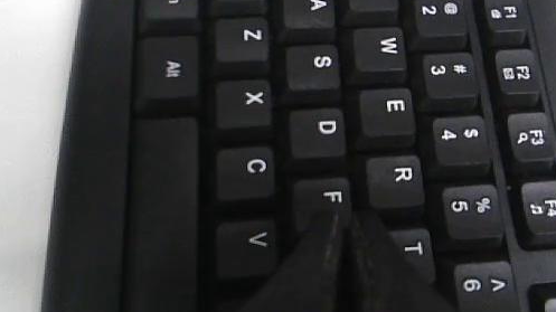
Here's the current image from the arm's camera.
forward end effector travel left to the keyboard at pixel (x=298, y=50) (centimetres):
5
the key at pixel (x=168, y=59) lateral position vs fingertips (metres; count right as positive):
-0.05
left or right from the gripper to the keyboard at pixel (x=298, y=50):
left
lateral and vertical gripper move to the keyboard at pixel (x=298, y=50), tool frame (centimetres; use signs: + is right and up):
[-1, 4]
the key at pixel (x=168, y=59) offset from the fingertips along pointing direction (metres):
0.05
